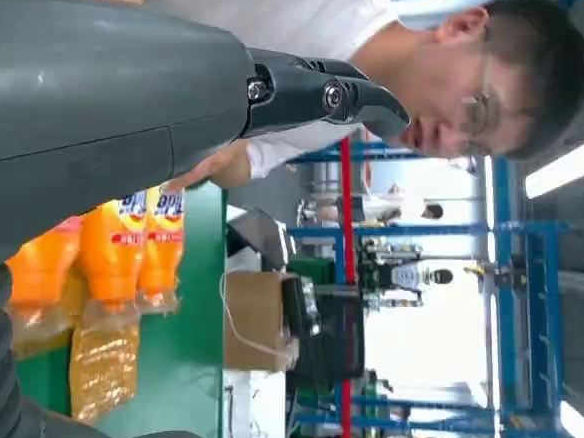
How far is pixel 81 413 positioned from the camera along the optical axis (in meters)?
0.478

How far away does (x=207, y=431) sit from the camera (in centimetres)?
77.5

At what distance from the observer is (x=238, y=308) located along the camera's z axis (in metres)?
0.856

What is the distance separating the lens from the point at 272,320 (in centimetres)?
84.9

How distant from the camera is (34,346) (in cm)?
42.7

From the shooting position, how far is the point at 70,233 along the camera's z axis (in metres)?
0.390
